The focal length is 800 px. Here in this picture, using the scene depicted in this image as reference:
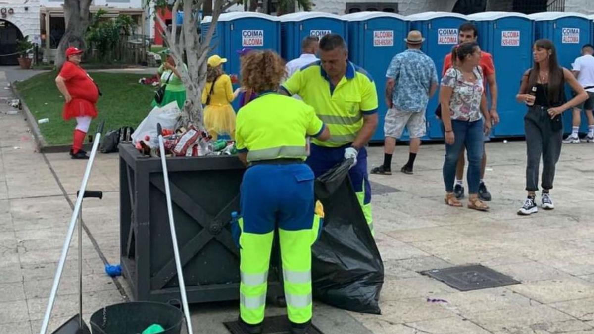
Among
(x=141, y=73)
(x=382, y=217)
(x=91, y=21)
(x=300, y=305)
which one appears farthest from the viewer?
(x=91, y=21)

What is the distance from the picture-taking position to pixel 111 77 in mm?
23609

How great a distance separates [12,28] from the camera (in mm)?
42438

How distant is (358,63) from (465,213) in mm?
5124

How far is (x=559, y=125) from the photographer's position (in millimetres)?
8109

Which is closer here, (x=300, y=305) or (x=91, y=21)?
(x=300, y=305)

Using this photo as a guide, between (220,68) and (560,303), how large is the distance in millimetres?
5856

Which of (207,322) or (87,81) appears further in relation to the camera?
(87,81)

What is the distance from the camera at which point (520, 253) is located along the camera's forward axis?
22.2 feet

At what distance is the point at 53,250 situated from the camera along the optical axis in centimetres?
692

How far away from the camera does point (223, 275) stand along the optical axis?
5.42 metres

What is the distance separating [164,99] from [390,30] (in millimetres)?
3960

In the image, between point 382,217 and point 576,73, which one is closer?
point 382,217

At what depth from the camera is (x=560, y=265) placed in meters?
6.39

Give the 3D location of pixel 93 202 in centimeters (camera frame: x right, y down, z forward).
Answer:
(-226, 39, 889)

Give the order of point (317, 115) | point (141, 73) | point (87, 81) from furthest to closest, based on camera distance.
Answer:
point (141, 73) > point (87, 81) > point (317, 115)

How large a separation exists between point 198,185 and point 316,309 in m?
1.16

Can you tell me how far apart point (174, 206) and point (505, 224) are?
3837 millimetres

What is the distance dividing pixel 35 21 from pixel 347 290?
131 feet

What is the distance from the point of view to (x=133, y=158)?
5160 millimetres

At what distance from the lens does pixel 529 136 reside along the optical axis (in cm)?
817

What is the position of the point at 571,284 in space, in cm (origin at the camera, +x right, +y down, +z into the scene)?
(203, 87, 593)

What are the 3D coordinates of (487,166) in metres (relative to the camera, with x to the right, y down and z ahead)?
(2.69, -0.01, 11.33)
